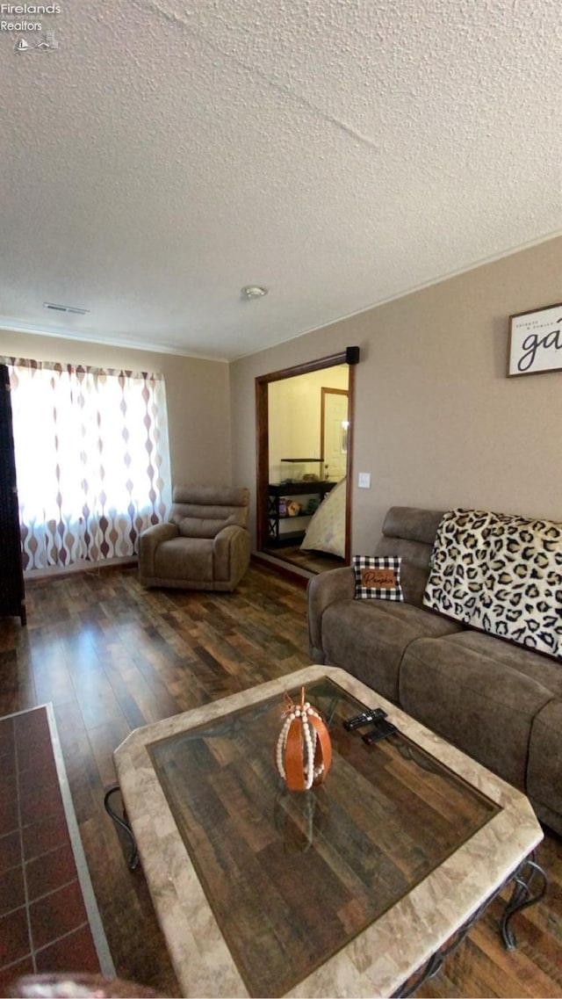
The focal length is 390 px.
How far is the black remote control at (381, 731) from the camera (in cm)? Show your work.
Opposite edges: (362, 739), (394, 725)
Actual span parallel to the image plane ≈ 11.4 cm
Span in the image = √((394 − 362)² + (739 − 725)²) = 35 px
Depth = focal length × actual span / span in the image = 390 × 11.4 / 35 = 127.0 cm
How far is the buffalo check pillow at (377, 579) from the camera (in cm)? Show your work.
Opposite edges: (354, 579), (400, 579)
Actual span parallel to the image plane ≈ 28.1 cm
Span in the image = 400 − 354 = 46 px
Depth = focal length × actual span / span in the image = 390 × 28.1 / 46 = 238.2 cm
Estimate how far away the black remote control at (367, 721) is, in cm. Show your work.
Opposite edges: (343, 726), (385, 712)
Actual span parallel to the image plane ≈ 14.9 cm
Span in the image = √((385 − 343)² + (726 − 712)²) = 44 px
Depth = focal length × actual span / span in the image = 390 × 14.9 / 44 = 132.1 cm
